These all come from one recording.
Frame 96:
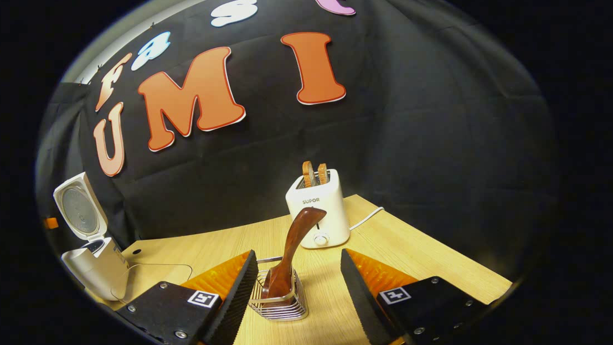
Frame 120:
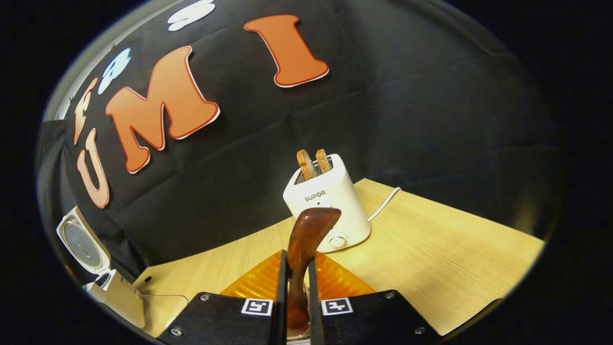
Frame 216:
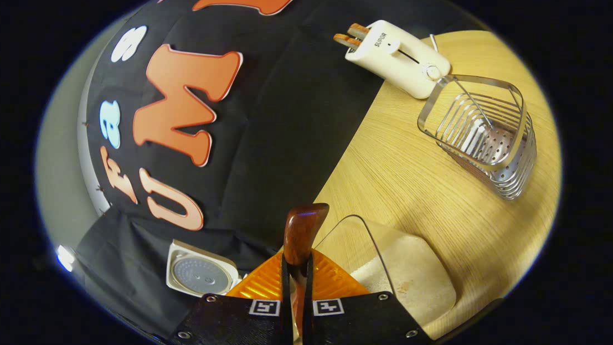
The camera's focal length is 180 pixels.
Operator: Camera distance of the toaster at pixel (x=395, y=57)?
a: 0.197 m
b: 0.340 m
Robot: a
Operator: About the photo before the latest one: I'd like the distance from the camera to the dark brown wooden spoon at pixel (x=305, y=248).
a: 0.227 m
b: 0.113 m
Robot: b
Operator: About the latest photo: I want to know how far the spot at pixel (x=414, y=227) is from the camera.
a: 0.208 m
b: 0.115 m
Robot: a
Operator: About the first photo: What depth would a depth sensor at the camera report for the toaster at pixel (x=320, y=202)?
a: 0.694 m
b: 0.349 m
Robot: b
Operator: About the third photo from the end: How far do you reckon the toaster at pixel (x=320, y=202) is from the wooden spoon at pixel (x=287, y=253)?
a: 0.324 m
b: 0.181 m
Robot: b
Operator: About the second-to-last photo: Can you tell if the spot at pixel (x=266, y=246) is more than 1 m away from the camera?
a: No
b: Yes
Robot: a
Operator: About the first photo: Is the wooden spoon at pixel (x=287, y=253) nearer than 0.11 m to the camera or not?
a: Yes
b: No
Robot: b
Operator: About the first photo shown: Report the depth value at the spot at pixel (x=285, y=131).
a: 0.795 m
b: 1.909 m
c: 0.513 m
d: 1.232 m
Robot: c
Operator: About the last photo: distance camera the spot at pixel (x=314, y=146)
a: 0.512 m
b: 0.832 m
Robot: a
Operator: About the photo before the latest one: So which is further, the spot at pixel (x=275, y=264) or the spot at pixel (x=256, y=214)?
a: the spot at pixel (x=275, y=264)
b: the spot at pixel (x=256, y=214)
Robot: b
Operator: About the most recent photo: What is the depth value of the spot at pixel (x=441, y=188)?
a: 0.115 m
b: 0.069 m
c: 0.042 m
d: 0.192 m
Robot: d
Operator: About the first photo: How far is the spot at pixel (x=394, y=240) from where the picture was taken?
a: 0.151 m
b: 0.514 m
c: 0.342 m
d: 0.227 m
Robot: c
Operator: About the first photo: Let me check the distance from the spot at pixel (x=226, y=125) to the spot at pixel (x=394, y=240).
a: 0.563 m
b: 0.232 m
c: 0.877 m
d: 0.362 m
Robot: a
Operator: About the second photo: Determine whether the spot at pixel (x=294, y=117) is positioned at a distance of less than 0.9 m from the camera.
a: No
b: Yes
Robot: b
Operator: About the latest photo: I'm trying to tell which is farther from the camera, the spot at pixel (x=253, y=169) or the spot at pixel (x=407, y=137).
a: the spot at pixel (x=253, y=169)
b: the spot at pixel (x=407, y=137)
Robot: a
